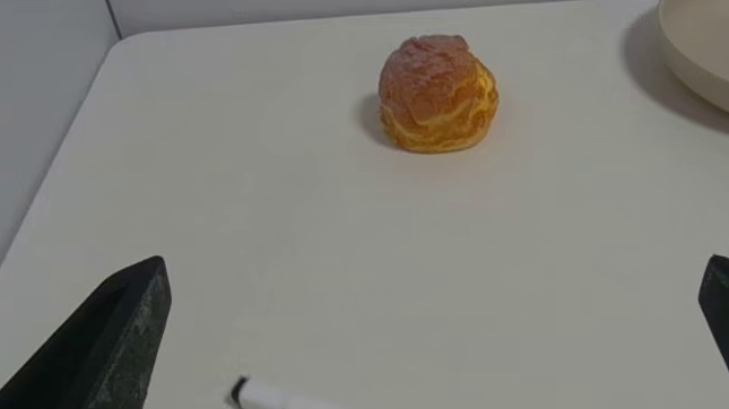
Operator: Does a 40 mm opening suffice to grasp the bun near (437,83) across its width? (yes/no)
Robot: No.
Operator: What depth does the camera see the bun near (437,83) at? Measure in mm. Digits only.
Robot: 427
